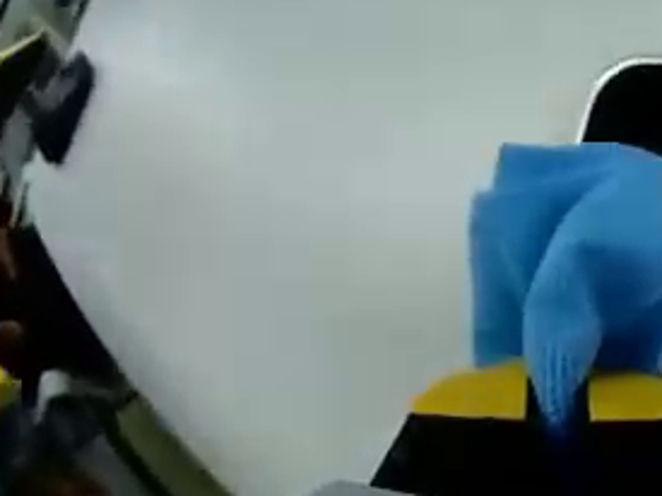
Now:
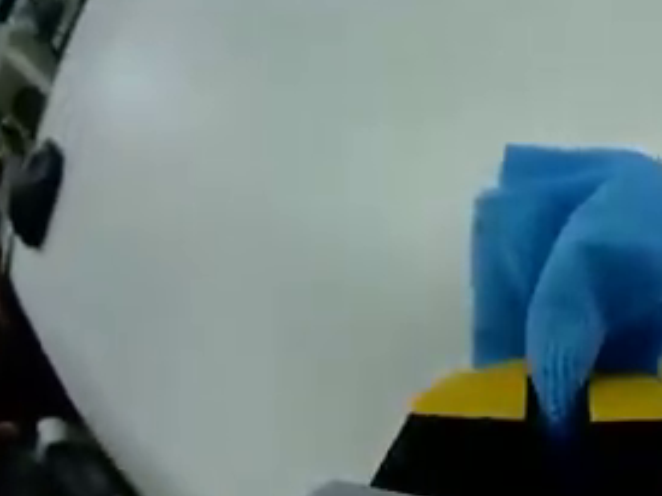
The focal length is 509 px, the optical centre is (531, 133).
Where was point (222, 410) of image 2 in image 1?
[248, 302]
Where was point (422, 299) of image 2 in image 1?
[474, 142]
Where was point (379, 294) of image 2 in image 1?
[429, 145]
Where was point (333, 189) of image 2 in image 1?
[383, 56]
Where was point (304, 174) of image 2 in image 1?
[353, 49]
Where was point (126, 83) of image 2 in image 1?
[158, 13]
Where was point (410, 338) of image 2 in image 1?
[461, 182]
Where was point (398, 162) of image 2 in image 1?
[450, 24]
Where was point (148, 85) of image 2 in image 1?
[182, 9]
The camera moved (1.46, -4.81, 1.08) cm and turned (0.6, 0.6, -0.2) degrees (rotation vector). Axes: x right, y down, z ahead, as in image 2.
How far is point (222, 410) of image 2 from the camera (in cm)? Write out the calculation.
Match in image 1: (248, 302)
Lens distortion: too large to triangulate
Estimated depth ≈ 16.5 cm
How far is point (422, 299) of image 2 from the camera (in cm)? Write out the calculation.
Match in image 1: (474, 142)
Lens distortion: too large to triangulate
Estimated depth ≈ 15.3 cm
